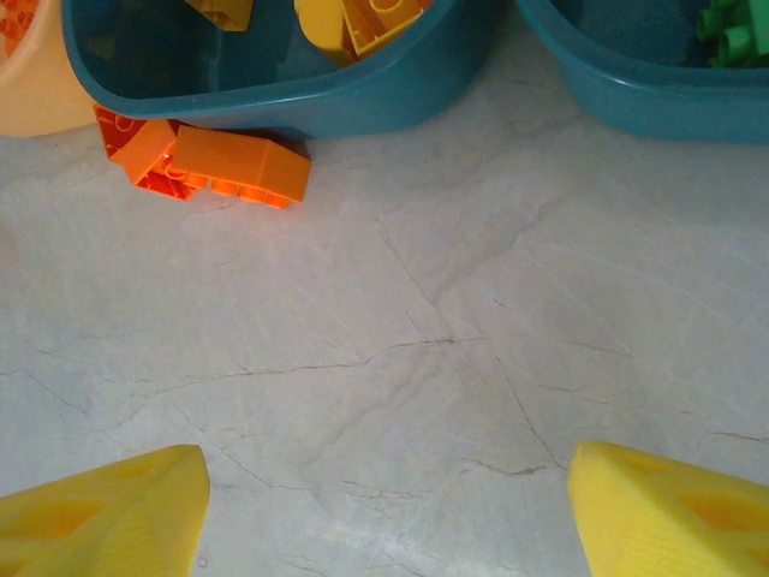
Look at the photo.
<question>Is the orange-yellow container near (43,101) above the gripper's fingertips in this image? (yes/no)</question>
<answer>Yes</answer>
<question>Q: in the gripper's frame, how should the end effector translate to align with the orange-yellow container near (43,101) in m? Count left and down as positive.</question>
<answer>(0.156, -0.055)</answer>
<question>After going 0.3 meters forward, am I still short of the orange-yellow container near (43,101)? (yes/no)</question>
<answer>No</answer>
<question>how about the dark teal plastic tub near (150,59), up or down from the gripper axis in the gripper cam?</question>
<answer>up</answer>
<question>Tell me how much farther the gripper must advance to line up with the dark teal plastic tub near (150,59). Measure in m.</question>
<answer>0.157</answer>
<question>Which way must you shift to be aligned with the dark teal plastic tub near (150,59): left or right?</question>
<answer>left</answer>
